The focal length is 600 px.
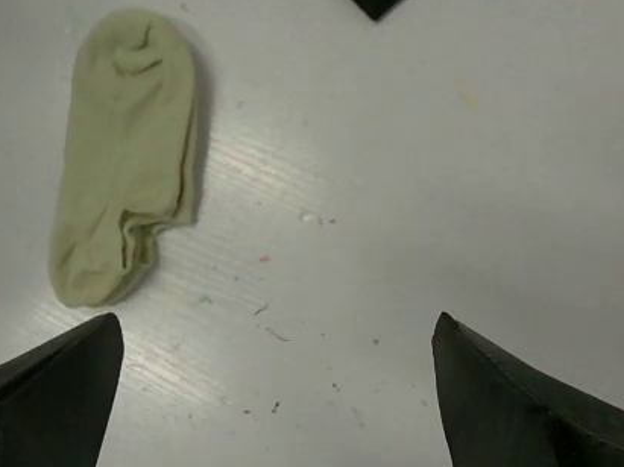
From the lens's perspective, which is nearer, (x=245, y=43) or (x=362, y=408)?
(x=362, y=408)

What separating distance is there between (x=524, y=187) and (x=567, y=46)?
7.7cm

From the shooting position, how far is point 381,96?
1.055 feet

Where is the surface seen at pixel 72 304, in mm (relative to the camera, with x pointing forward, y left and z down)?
(310, 127, 37)

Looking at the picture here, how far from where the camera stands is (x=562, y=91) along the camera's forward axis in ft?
1.03

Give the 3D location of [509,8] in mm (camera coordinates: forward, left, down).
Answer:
(319, -103, -118)

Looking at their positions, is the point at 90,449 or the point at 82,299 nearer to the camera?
the point at 90,449

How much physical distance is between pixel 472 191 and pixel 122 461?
0.778 feet

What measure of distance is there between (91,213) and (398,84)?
0.18m

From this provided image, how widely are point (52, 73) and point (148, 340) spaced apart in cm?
16.3

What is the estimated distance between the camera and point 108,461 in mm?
317

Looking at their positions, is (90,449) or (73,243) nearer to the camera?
(90,449)

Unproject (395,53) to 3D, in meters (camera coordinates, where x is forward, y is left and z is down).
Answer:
(0.323, -0.044, -0.096)

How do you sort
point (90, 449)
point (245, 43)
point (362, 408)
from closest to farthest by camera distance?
point (90, 449)
point (362, 408)
point (245, 43)

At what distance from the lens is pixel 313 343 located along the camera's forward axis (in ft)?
1.03

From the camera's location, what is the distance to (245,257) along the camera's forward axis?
32.1 centimetres

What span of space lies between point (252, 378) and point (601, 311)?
182 mm

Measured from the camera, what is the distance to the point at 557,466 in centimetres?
7.8

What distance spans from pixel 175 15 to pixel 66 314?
17.8 centimetres

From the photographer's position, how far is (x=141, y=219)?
0.31 metres

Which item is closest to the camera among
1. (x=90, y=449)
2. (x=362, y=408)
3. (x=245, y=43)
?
(x=90, y=449)

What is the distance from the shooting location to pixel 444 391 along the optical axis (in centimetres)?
13.9

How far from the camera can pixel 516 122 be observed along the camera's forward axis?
0.31 metres
